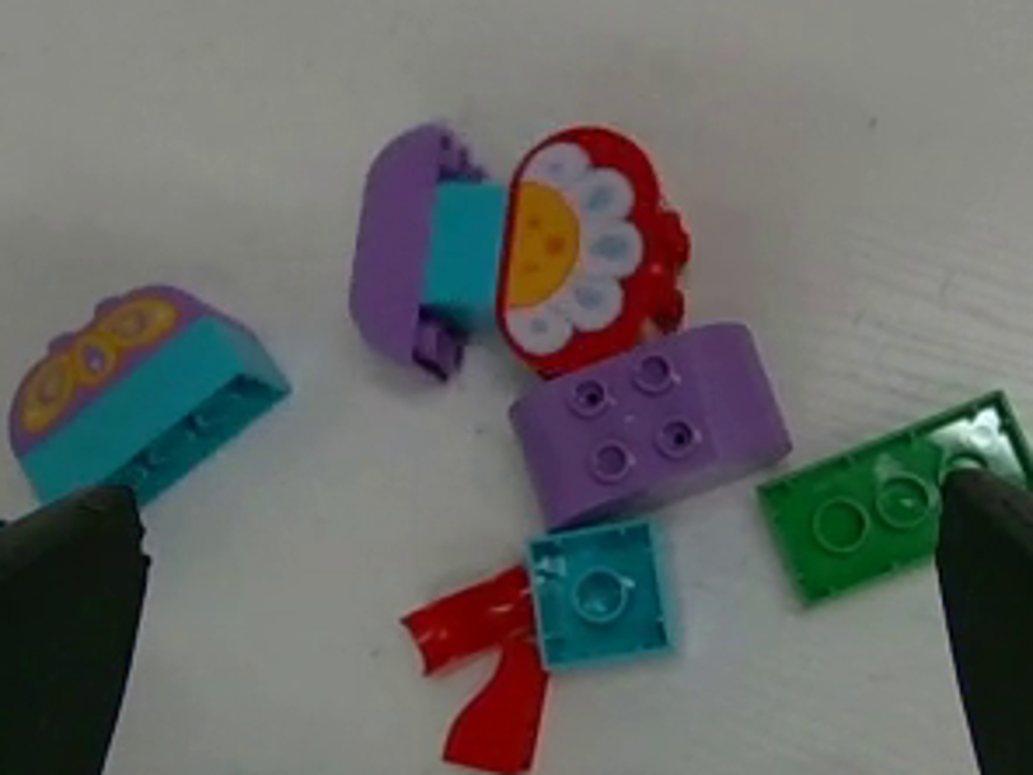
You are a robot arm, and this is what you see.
Left/right direction to push the purple brick at pixel (668, 420) to the green brick at pixel (853, 518): right.
The green brick at pixel (853, 518), compared to the small teal brick at pixel (598, 577), appears on the right side in the image.
